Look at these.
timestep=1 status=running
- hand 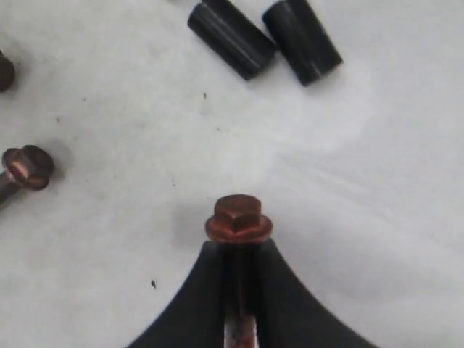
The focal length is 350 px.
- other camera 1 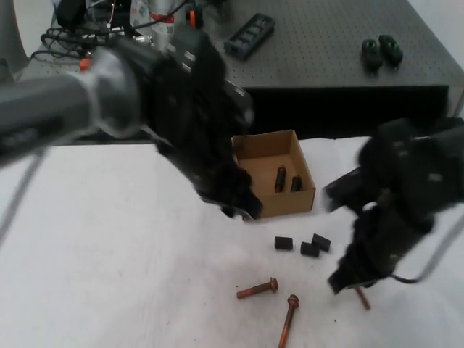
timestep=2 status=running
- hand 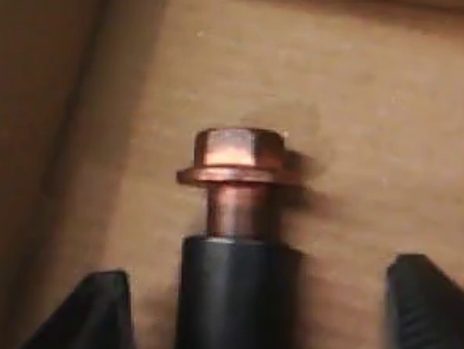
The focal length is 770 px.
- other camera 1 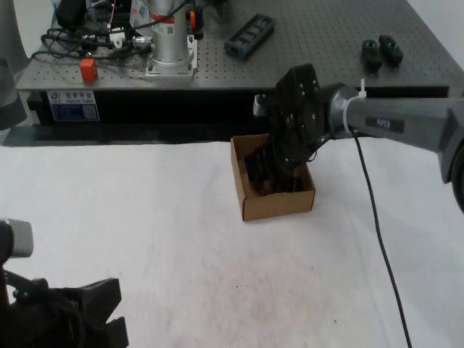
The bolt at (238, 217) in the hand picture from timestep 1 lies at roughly 9.5 cm from the camera.
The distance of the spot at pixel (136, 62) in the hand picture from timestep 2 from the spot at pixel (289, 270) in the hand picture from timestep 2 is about 5.0 cm.
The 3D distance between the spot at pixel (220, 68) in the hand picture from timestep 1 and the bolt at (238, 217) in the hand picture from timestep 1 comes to 10.7 cm.
